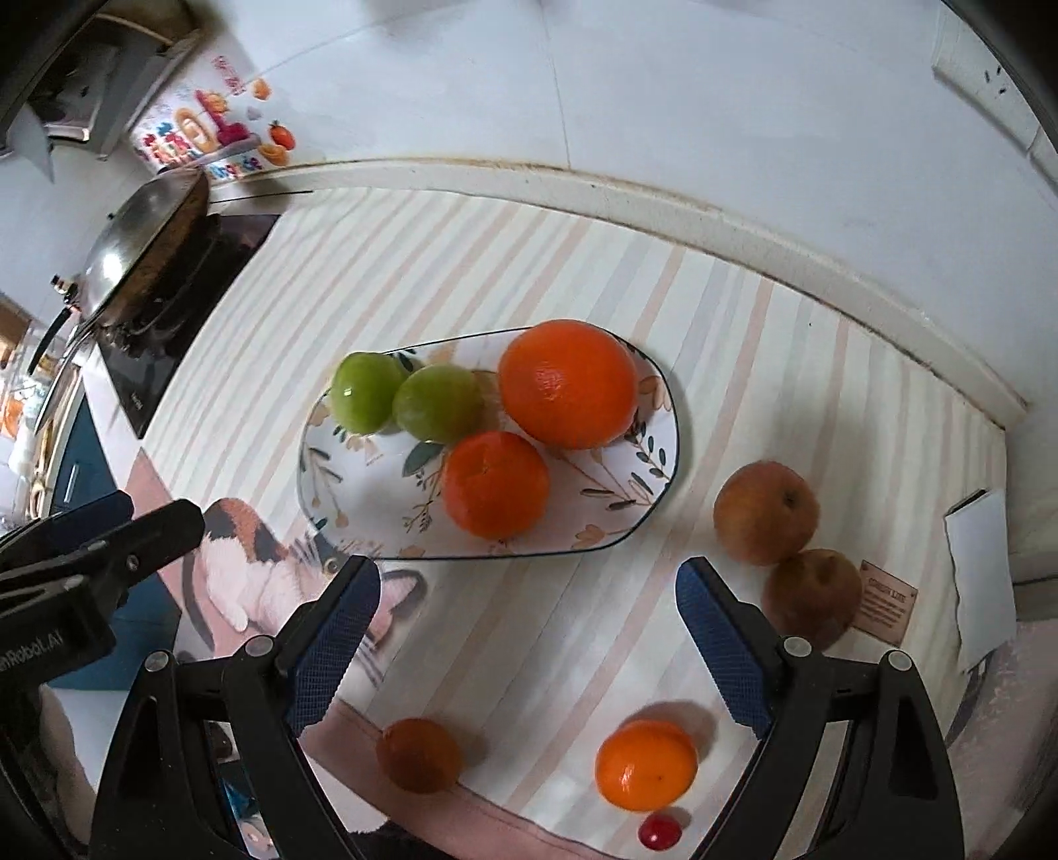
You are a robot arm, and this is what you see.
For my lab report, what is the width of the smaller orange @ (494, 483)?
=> 6.4 centimetres
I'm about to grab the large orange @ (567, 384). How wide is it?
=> 8.0 centimetres
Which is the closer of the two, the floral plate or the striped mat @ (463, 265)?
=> the floral plate
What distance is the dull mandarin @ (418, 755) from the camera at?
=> 19.1 centimetres
